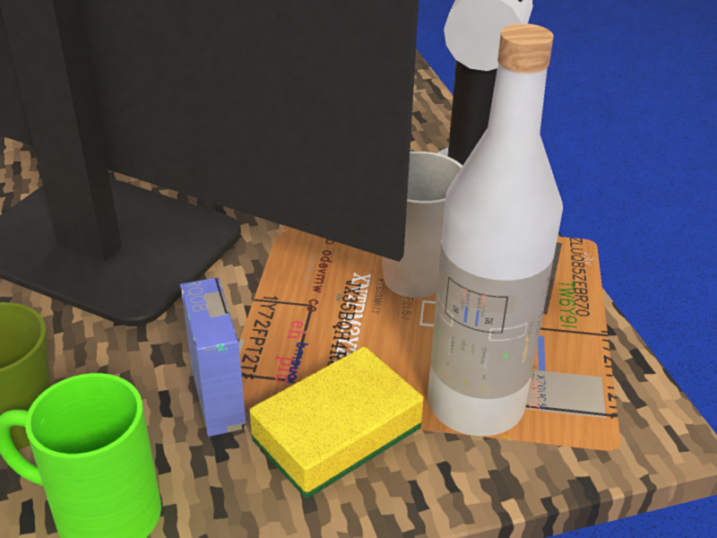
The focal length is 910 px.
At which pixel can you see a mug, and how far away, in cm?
(96, 479), 54.6 cm

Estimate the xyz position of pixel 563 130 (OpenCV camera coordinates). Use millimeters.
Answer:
(554, -374, 2452)

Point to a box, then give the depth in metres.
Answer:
(214, 356), 0.626 metres

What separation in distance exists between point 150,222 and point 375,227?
0.281 meters

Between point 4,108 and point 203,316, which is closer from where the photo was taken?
point 203,316

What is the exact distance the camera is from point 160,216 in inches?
34.49

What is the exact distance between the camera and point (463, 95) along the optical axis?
33.16 inches

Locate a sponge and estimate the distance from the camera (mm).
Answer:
(335, 420), 642 mm

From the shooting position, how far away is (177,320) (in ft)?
2.539

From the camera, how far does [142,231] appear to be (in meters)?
0.856

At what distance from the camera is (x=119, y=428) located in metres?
0.612

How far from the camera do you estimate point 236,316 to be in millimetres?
779

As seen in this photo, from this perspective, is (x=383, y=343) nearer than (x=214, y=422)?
No

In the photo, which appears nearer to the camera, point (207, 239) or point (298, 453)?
point (298, 453)

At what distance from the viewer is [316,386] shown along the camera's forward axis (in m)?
0.669

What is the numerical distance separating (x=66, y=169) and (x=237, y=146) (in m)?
0.169

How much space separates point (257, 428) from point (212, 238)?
0.254m

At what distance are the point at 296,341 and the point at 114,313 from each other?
0.156 metres

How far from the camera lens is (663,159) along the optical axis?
2344 mm

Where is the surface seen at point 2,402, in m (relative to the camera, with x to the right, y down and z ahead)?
(-0.244, 0.091, 0.621)

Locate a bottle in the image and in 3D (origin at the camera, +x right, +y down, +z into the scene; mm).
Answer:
[496, 252], at (87, -10, 571)
